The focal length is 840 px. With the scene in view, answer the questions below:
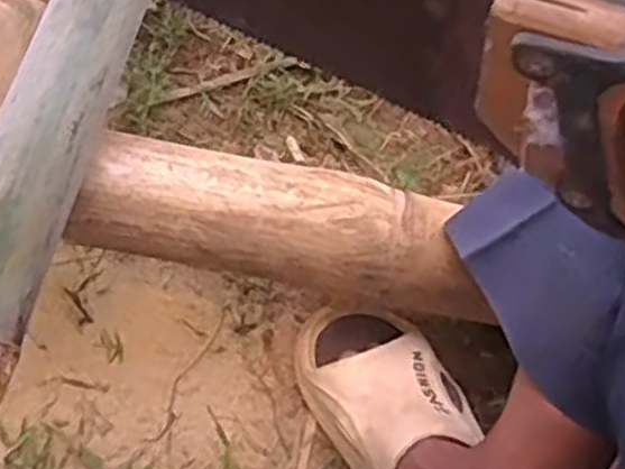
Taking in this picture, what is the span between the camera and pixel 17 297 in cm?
49.6

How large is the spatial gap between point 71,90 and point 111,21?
0.063 m

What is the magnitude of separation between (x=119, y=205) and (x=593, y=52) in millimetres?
393

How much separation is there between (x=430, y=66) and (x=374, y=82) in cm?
3.7

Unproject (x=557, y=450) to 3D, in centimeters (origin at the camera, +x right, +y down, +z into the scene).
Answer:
(15.6, 13.7, 56.0)

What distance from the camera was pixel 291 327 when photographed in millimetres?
737

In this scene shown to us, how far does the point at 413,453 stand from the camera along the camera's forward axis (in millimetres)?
627

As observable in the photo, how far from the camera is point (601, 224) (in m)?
0.380

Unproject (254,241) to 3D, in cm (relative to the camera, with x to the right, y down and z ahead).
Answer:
(-4.4, 0.5, 62.5)

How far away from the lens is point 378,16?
344 mm

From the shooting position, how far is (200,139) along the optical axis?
798 millimetres

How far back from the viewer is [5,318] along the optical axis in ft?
1.605

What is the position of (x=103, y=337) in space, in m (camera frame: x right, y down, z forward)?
(-0.175, 0.085, 0.700)

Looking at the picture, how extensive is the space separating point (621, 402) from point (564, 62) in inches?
10.73

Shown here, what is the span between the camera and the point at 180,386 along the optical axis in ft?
2.322

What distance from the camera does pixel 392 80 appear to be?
382 mm
